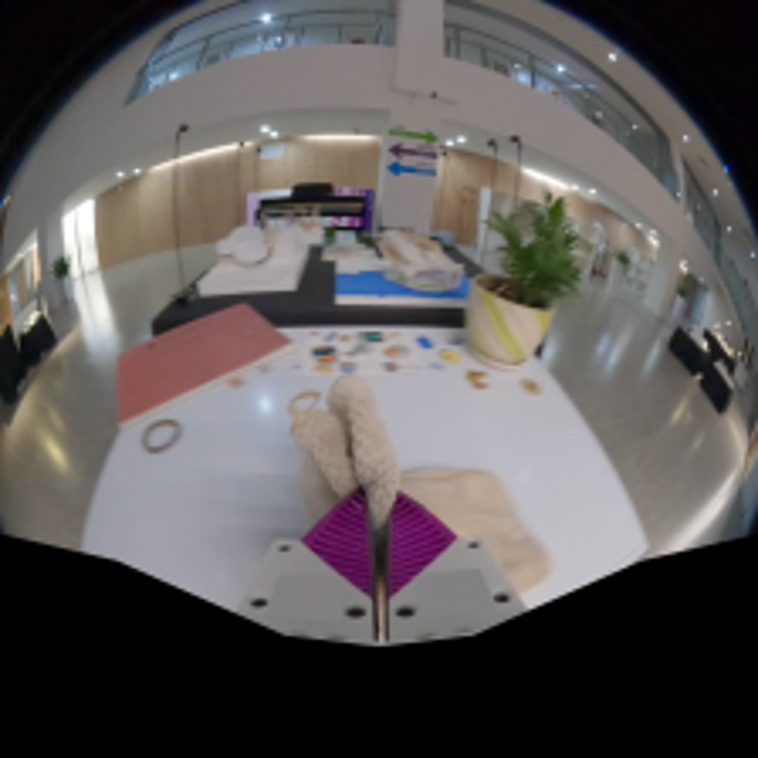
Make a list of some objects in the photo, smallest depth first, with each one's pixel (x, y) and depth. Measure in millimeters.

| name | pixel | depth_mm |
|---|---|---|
| beige cloth | [468, 502] | 305 |
| potted green plant | [509, 316] | 469 |
| red board | [170, 367] | 473 |
| small colorful piece | [478, 380] | 527 |
| blue folder | [367, 282] | 856 |

